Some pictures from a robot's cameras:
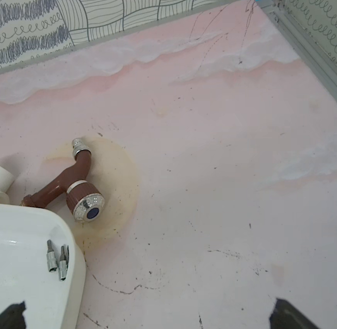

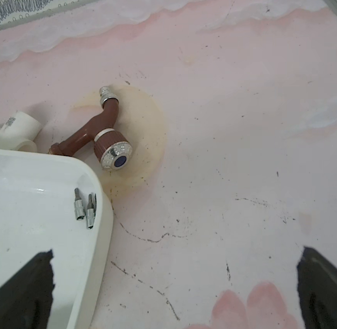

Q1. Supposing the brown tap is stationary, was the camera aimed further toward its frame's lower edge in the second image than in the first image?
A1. yes

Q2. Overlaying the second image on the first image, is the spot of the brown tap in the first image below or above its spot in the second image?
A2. below

